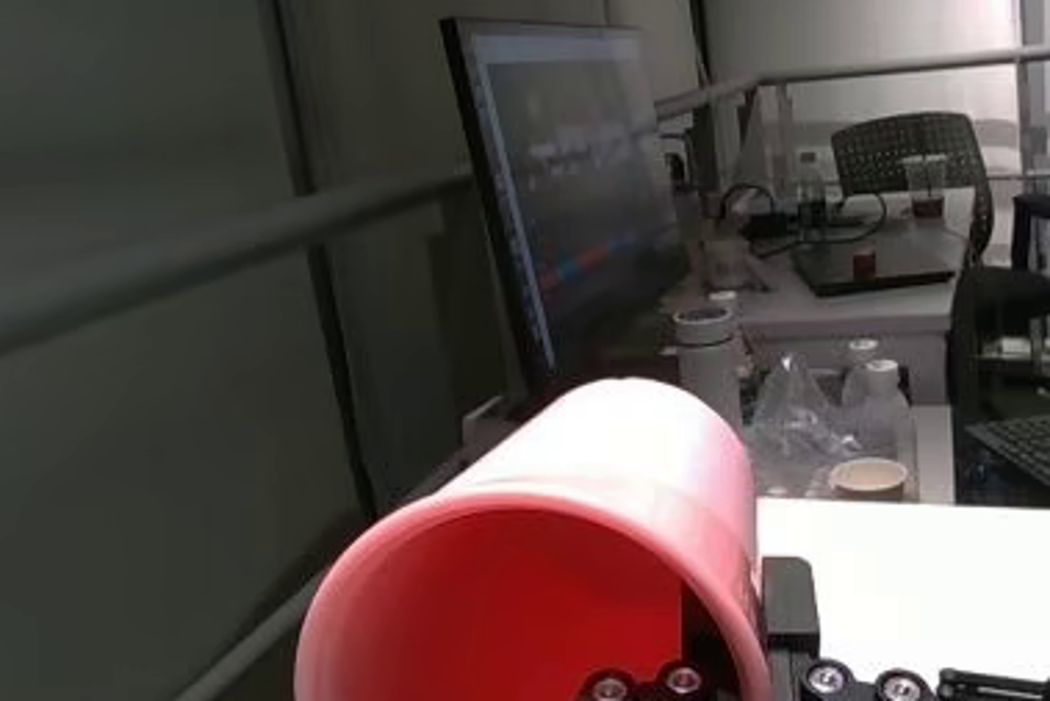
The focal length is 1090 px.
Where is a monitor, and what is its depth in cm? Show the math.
Pixel: (552, 98)
Endpoints: (540, 27), (611, 340)
Size in pixels = √((611 - 540)² + (340 - 27)²) = 321 px
True size ≈ 36.1 cm
Depth = focal length · true size / size in pixels = 1090 · 36.1 / 321 = 122.6 cm
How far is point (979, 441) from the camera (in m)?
1.430
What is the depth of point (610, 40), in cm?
144.6
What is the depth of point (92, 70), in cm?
104.8
